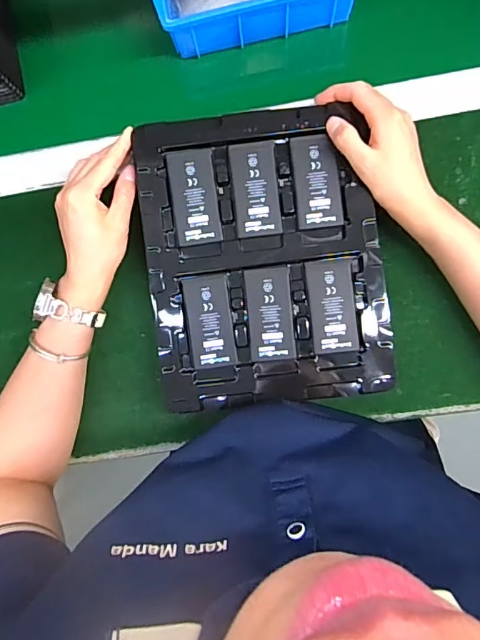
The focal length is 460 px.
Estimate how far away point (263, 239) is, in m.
0.424
